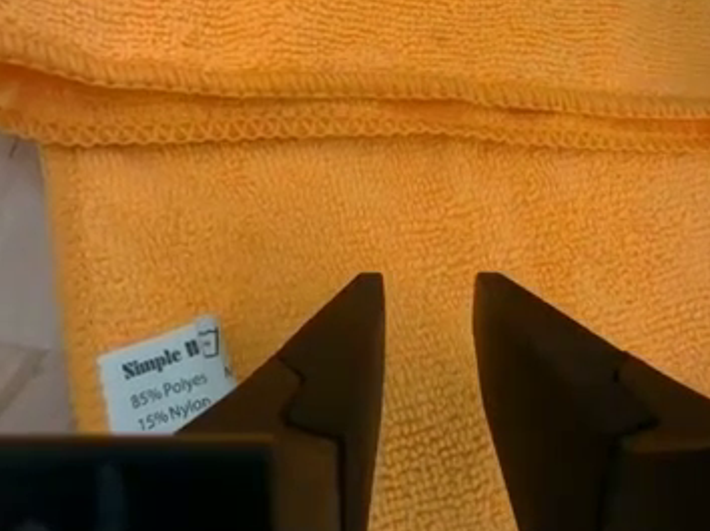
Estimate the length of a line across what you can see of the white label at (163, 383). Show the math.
Physical size ≈ 2.2 cm
Edges: (104, 406), (228, 359)
Size in pixels = sqrt((228 - 104)^2 + (406 - 359)^2) = 133 px
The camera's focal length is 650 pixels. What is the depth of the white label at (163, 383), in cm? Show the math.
Depth = focal length * physical size / size in pixels = 650 * 2.2 / 133 = 10.8 cm
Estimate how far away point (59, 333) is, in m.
0.119
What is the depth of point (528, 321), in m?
0.085
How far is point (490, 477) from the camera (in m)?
0.122
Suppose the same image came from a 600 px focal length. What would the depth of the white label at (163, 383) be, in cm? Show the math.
Depth = focal length * physical size / size in pixels = 600 * 2.2 / 133 = 9.9 cm
